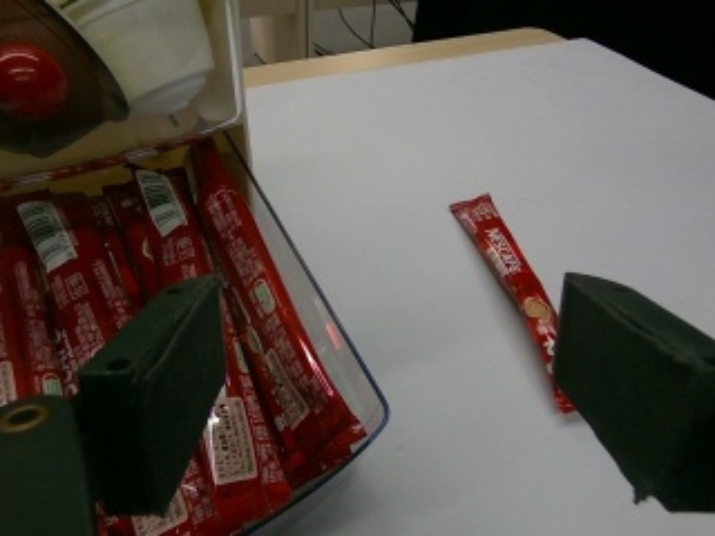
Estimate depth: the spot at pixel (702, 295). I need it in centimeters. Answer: It's about 27.1 centimeters away.
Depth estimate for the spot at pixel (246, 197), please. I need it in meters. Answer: Roughly 0.190 meters from the viewpoint.
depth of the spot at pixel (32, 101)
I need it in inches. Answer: Roughly 4.5 inches.
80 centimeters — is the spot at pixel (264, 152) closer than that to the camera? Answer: yep
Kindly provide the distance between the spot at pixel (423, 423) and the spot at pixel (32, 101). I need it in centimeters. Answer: Roughly 17.6 centimeters.
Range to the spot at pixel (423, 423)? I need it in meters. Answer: 0.207 meters, roughly.
